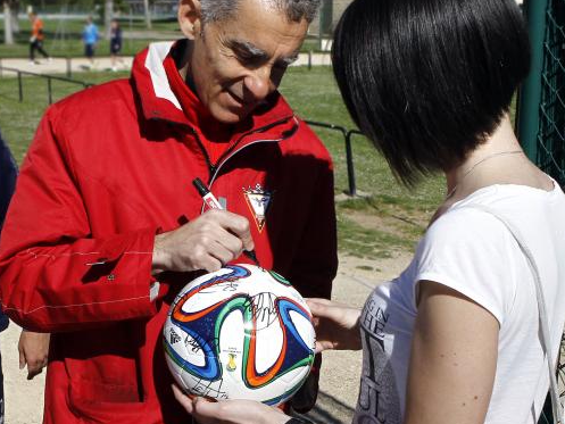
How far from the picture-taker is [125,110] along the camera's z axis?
245 cm

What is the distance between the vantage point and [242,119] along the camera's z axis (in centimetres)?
250

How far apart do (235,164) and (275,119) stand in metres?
0.17

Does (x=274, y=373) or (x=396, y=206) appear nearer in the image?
(x=274, y=373)

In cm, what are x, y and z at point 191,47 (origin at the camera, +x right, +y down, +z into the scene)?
(-26, -47, 255)

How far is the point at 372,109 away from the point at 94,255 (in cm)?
90

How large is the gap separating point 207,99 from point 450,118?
3.15ft

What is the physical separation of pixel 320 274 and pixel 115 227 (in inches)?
27.2

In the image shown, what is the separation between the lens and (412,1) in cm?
163

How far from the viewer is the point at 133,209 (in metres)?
2.37

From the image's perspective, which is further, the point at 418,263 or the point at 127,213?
the point at 127,213

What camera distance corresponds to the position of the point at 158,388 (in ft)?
7.80

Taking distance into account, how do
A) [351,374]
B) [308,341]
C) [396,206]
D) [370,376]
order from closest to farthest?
1. [370,376]
2. [308,341]
3. [351,374]
4. [396,206]

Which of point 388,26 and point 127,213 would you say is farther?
point 127,213

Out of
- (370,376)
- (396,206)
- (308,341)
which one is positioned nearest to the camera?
(370,376)

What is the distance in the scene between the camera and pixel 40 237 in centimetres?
233

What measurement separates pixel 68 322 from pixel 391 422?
34.9 inches

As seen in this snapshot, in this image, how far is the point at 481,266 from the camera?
1501 mm

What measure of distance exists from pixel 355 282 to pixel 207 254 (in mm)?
5558

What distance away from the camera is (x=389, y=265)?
8207 millimetres

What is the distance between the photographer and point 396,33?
1626 millimetres

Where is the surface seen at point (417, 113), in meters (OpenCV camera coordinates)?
(0.25, -0.19, 1.65)

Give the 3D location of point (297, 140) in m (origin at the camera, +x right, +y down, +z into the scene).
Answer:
(0.04, -0.21, 2.65)
